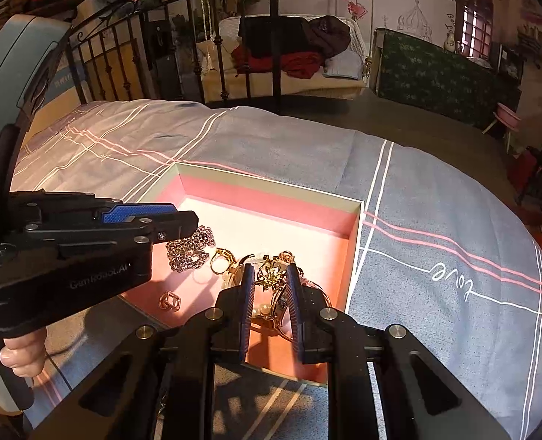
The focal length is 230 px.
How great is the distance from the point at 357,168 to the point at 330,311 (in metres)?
0.26

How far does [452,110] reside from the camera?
63.52 inches

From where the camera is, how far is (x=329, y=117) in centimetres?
152.1

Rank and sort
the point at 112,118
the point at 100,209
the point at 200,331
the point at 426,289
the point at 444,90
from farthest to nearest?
the point at 444,90, the point at 112,118, the point at 426,289, the point at 100,209, the point at 200,331

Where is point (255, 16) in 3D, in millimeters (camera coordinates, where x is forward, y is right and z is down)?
(1269, -119, -1612)

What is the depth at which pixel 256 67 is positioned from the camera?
119.4 cm

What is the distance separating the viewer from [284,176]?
0.29m

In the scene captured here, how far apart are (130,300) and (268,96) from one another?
54.78 inches

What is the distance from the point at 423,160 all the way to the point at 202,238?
0.34 metres

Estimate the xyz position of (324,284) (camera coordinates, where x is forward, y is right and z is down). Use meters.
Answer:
(0.189, 0.046, 0.056)

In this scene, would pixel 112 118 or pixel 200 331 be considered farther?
pixel 112 118

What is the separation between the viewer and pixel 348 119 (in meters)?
1.50

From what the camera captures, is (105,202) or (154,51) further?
(154,51)

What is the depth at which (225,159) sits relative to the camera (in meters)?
0.32

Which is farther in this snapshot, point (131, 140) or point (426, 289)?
point (131, 140)

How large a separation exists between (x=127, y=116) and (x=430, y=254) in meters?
0.71

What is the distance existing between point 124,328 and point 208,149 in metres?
0.29

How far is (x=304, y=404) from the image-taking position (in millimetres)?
124

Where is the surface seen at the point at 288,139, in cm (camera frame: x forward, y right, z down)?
(34.7, 2.8, -12.7)

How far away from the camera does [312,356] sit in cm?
6.5

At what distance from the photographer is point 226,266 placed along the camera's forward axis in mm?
205

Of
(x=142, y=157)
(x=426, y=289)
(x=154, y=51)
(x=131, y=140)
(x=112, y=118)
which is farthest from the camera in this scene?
(x=154, y=51)

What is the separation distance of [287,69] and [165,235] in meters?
1.39
